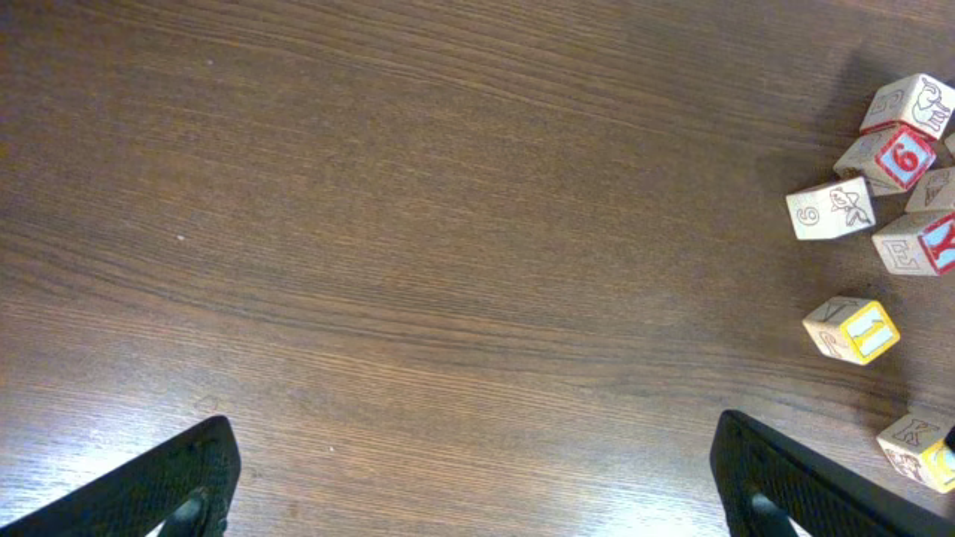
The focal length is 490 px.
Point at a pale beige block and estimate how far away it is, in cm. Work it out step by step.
Position in the image: (830, 209)
Edge pixels: (824, 186), (837, 237)
Size in the image = √((837 - 824)² + (237 - 186)²) = 53 px
True size ≈ 3.2 cm
Depth = focal length · true size / size in the image = 490 · 3.2 / 53 = 29.6 cm
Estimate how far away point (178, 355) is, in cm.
29.5
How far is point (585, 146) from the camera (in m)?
0.310
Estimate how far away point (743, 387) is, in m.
0.319
